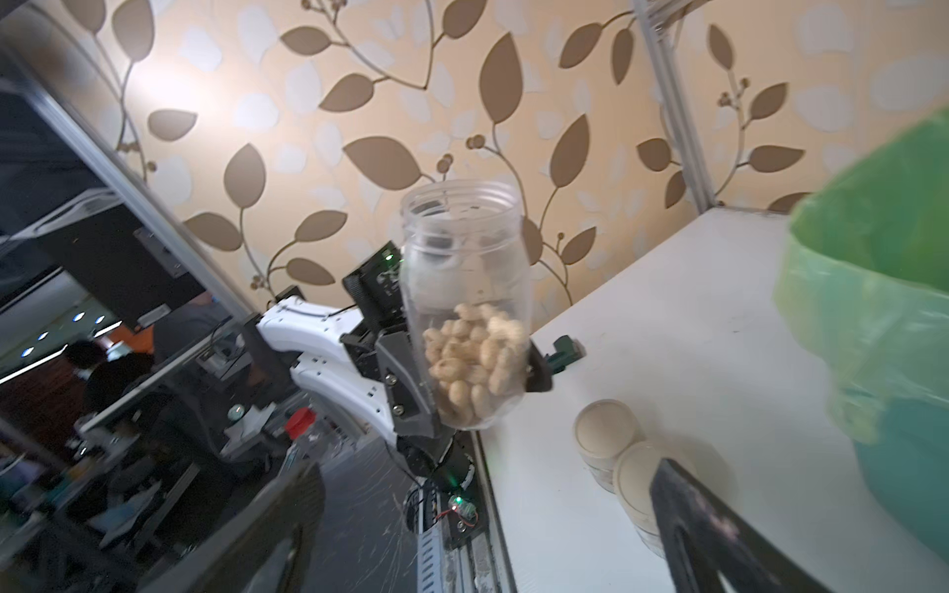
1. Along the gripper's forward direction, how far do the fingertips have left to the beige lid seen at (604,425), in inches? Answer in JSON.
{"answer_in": 9}
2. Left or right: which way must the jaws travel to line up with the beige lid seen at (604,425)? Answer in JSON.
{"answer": "right"}
